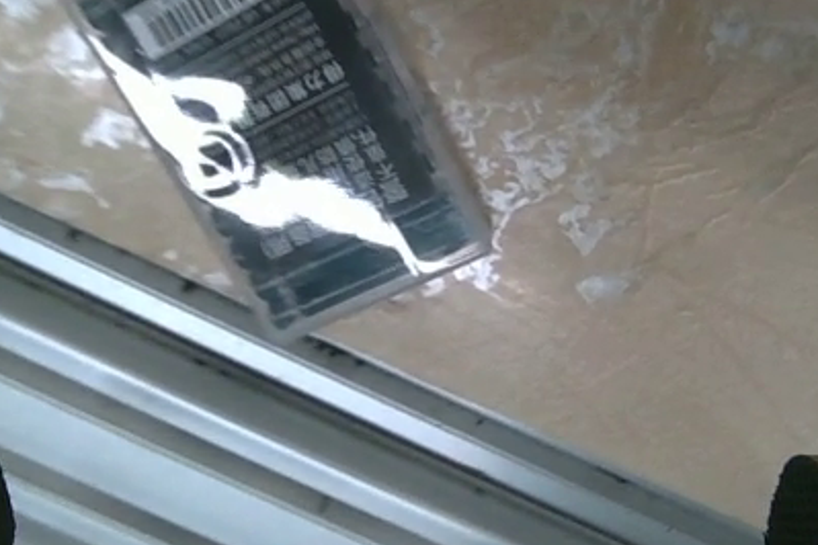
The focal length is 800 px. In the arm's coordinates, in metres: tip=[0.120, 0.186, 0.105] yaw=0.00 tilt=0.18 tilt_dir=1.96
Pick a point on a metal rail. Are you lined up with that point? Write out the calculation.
Metal rail: at (142, 412)
Where the gripper would land: (424, 248)
Offset right in the picture ≈ -0.073 m
Offset up in the picture ≈ -0.049 m
Picture right, in the arm's axes = (cos(yaw), sin(yaw)) = (cos(0.00), sin(0.00)) = (1.000, 0.000)
Picture up, in the arm's axes = (-sin(yaw), cos(yaw)) = (0.000, 1.000)
Move = offset right × picture right + offset up × picture up = -0.073 × (1.000, 0.000) + (-0.049) × (0.000, 1.000) = (-0.073, -0.049) m
Goal = tip + move = (0.120, 0.186) + (-0.073, -0.049) = (0.047, 0.137) m
Length of the move = √((-0.073)² + (-0.049)²) = 0.088 m
Lined up (within 0.02 m)? 0.088 ≥ 0.02, so no
